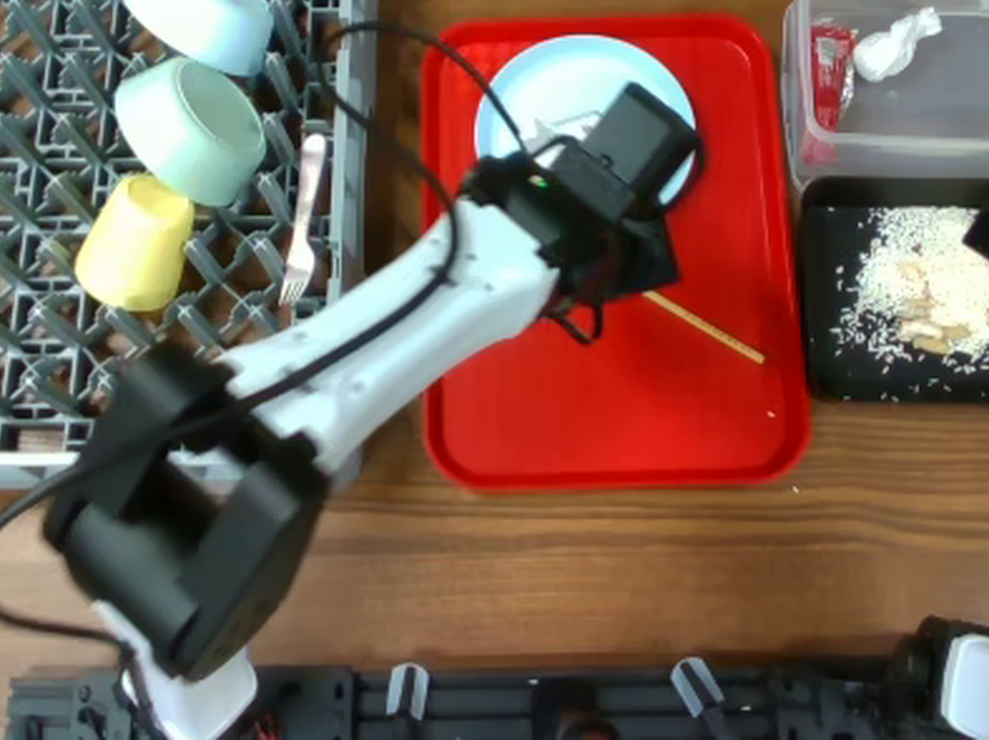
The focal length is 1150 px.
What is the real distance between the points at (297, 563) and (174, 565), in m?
0.049
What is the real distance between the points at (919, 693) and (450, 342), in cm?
40.8
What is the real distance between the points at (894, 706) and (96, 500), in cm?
52.4
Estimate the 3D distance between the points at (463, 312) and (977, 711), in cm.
37.7
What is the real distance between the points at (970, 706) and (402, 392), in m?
0.385
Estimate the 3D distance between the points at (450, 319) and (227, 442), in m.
0.111
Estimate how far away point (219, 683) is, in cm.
62.2
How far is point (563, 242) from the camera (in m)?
0.568
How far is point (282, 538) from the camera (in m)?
0.426
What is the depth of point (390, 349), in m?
0.493
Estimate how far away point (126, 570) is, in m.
0.461
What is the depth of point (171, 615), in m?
0.456
